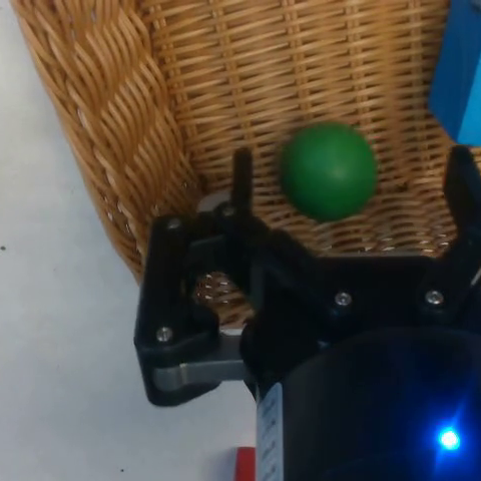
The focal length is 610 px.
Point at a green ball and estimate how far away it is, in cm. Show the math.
Position in the image: (328, 167)
Endpoints: (328, 123), (328, 220)
Size in pixels = 220 − 123 = 97 px
Real size ≈ 4.3 cm
Depth = focal length × real size ÷ size in pixels = 610 × 4.3 ÷ 97 = 27.0 cm
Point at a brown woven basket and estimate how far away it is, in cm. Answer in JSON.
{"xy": [160, 85], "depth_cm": 26.7}
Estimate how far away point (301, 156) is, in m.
0.262
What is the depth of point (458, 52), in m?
0.237
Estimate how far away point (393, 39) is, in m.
0.264
